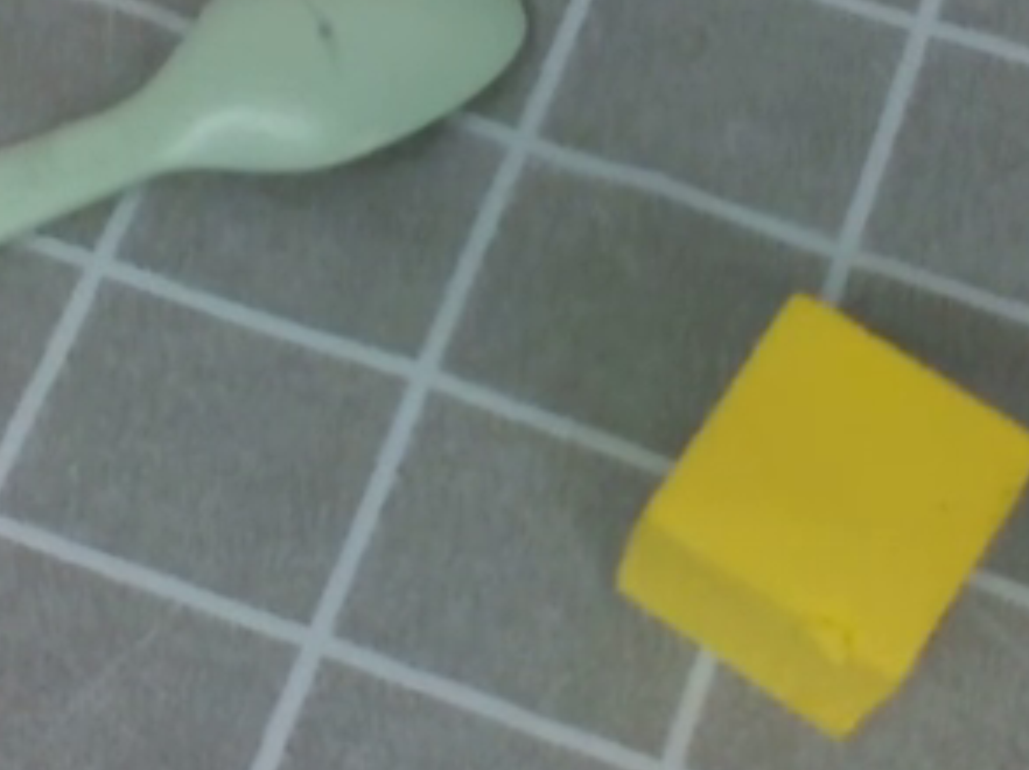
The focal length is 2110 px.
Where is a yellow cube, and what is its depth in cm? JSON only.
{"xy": [831, 509], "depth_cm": 24.7}
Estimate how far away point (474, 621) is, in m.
0.277
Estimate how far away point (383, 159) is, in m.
0.302
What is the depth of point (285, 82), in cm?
29.1
